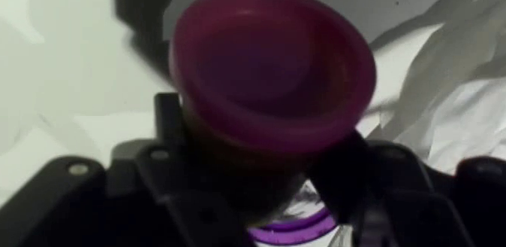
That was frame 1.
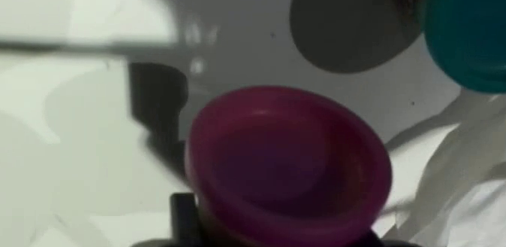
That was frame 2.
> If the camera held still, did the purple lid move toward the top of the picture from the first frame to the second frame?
No
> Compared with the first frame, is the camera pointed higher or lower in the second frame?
Higher
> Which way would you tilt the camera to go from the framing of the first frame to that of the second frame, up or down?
Up
